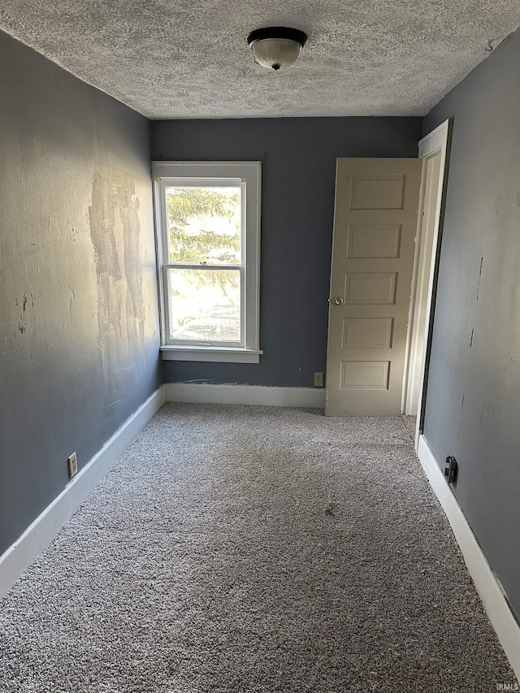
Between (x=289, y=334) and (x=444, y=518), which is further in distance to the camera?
(x=289, y=334)

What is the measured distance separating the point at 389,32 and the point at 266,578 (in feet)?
7.85

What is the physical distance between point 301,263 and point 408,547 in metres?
2.29

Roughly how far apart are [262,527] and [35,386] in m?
1.34

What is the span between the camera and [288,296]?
3863mm

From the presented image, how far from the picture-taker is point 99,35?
1.91 metres

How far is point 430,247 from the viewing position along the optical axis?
3541 millimetres

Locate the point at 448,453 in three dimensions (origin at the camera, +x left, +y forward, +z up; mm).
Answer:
(-1054, 2564, -598)

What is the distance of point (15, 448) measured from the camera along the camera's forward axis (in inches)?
79.9

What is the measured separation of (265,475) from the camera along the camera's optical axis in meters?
2.94

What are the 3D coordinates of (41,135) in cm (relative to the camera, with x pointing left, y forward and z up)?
(102, 214, 98)

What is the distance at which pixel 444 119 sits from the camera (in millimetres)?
2867

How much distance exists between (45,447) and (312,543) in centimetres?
141

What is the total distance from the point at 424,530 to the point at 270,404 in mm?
1926

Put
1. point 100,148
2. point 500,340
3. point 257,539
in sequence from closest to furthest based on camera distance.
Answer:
point 500,340
point 257,539
point 100,148

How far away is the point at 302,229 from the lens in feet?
12.2

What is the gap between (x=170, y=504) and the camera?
2.62 meters

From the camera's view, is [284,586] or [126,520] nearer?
[284,586]

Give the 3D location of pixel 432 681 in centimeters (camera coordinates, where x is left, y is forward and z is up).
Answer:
(-60, 159, -116)

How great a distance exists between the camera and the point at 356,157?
356 cm

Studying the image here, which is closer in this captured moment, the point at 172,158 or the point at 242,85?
the point at 242,85

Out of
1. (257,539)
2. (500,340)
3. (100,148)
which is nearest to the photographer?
(500,340)

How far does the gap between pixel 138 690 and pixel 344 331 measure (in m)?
2.73
